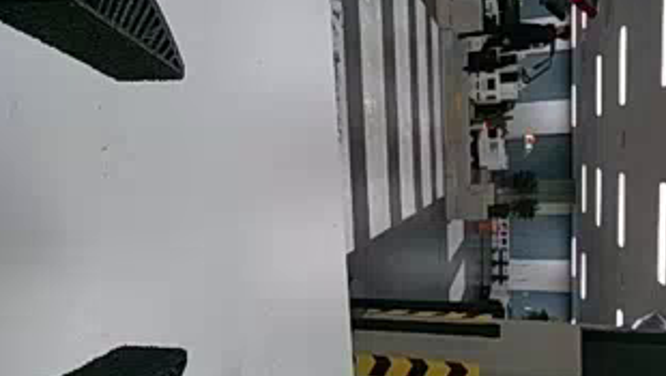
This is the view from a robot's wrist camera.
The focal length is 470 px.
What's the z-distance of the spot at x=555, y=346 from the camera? Approx. 2.393 m
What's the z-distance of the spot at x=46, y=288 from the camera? Approx. 0.248 m
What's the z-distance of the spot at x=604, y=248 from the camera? Approx. 9.039 m
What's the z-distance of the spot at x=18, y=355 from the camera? Approx. 0.232 m
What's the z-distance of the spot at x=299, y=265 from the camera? Approx. 0.521 m
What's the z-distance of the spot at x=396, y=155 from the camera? Approx. 3.967 m
